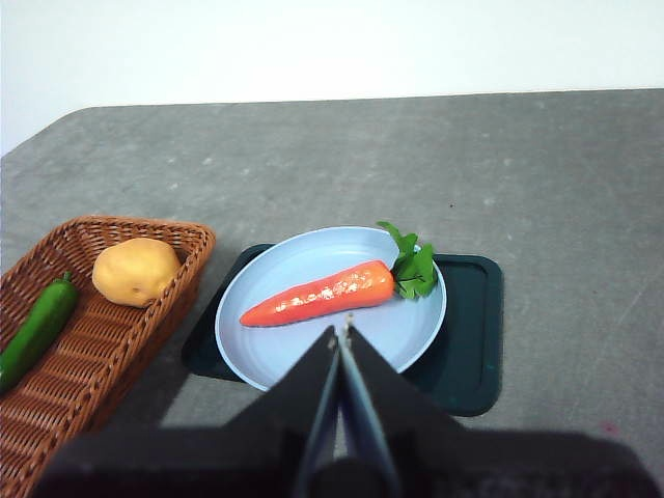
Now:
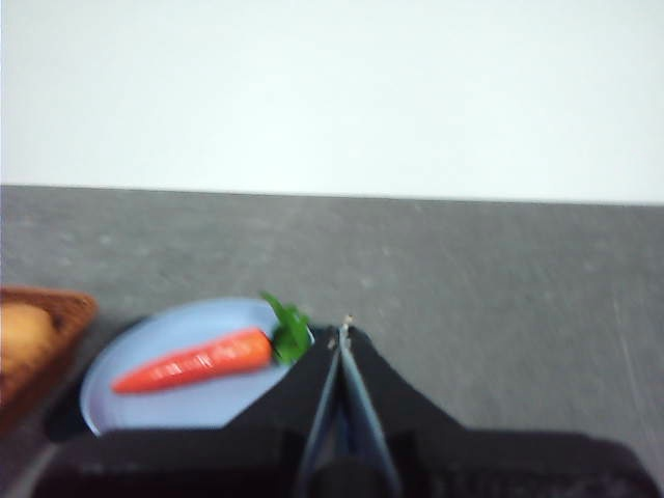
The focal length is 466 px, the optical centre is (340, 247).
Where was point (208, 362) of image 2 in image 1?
[329, 295]
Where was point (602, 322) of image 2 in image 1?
out of view
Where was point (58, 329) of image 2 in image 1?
[181, 261]
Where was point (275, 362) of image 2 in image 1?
[399, 296]
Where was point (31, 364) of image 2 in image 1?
[162, 298]
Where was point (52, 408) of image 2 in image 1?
[186, 338]
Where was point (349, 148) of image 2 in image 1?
[458, 37]
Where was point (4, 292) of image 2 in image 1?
[126, 225]
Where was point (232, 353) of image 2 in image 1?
[354, 286]
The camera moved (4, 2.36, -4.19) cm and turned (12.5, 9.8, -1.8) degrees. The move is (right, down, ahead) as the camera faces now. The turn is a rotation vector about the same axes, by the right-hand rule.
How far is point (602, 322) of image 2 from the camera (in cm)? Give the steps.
In image 1: out of view, so can't triangulate
Depth by eye ≈ 50.4 cm
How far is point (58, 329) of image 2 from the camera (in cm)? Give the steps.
In image 1: (181, 261)
Lens distortion: small
Corrected for the turn = (181, 261) rotated by (-12.5, -9.8, 1.8) degrees = (76, 364)
Parallax in y = 364 - 329 = 35 px
Pixels from centre = 364 - 247 = 117 px
Depth = (focal length · move down - pixels from centre · move ahead) / parallax = (466 · 2.36 - 117 · (-4.19)) / 35 = (1099.76 - (-490.23)) / 35 = 1589.99 / 35 = 45.4 cm
